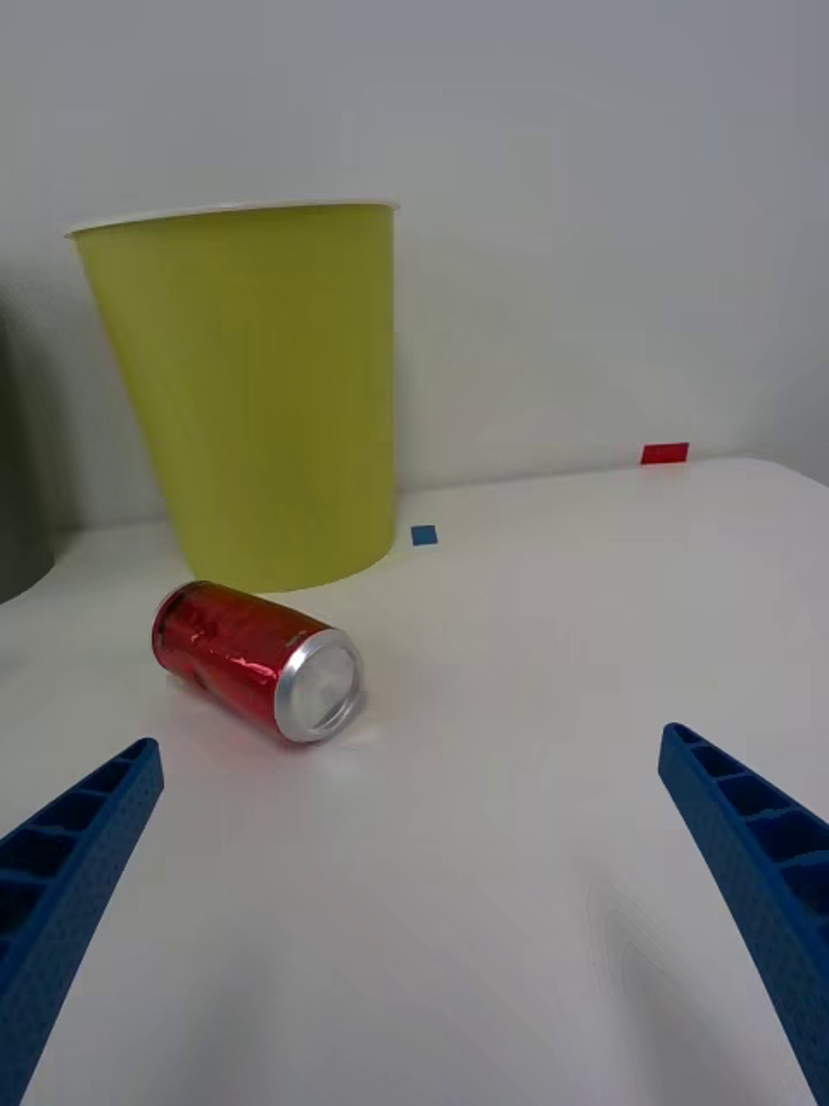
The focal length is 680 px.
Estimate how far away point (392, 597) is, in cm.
43.2
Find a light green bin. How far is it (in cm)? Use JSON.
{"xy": [256, 398], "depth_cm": 39.3}
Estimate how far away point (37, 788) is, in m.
0.294
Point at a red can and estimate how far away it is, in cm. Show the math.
Position in the image: (261, 661)
Edges: (235, 713), (282, 606)
Span in the image = √((282 - 235)² + (713 - 606)²) = 117 px
Physical span ≈ 5.4 cm
Distance from the camera = focal length × physical span / span in the image = 680 × 5.4 / 117 = 31.4 cm
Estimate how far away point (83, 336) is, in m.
0.533
